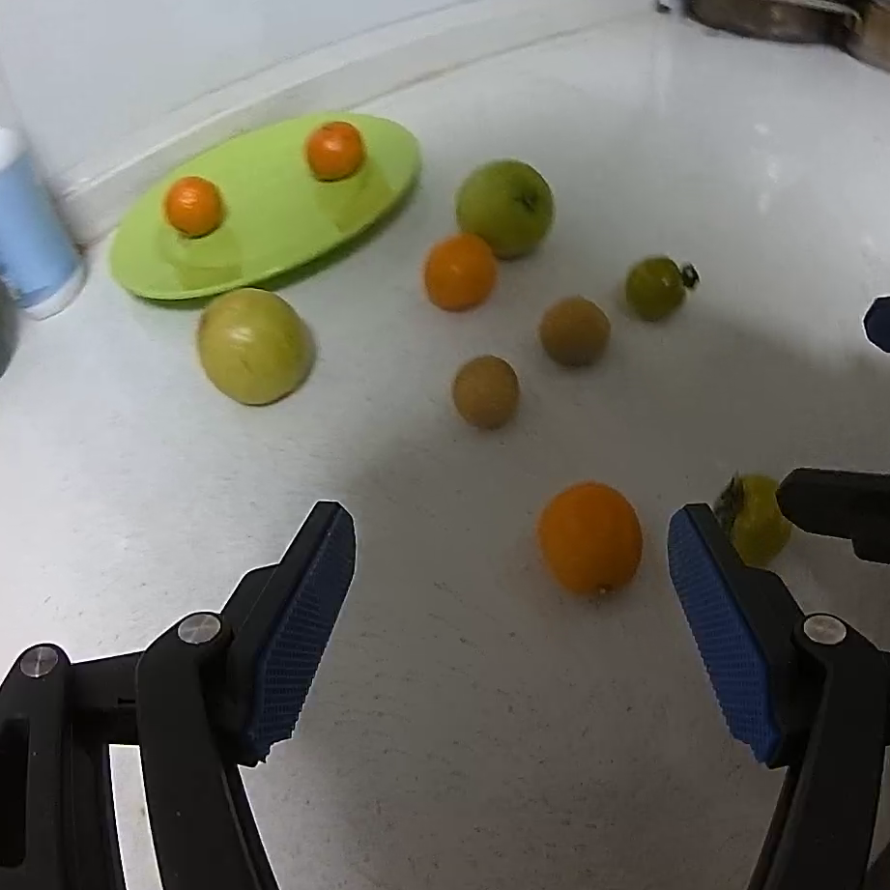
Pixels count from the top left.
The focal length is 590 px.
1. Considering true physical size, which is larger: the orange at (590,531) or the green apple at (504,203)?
The green apple.
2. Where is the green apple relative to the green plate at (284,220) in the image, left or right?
Right.
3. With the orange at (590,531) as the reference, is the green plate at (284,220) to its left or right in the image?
Left.
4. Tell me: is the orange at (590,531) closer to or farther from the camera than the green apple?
Closer.
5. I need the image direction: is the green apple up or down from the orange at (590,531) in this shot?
Up.
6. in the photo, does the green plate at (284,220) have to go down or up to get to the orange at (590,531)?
Down.
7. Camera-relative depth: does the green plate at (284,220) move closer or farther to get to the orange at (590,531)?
Closer.
